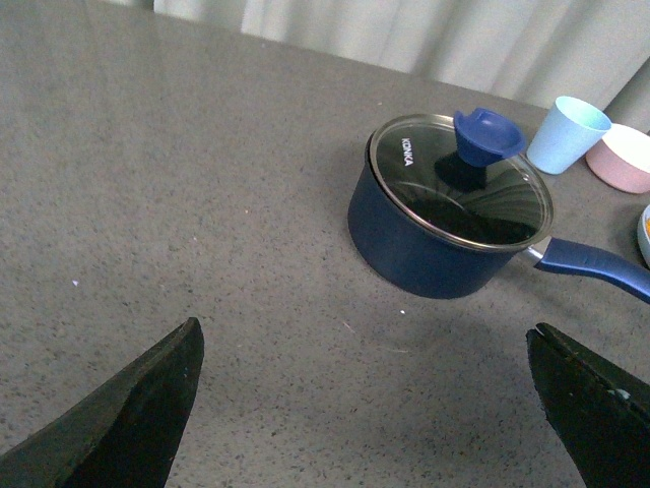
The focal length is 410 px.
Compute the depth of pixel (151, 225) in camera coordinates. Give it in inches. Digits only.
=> 13.9
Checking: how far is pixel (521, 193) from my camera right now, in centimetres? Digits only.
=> 36.0
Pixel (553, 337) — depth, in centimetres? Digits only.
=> 9.2
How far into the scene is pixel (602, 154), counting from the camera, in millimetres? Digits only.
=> 571
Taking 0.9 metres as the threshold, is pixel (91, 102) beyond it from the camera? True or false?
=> false
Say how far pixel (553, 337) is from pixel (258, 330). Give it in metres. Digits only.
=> 0.245
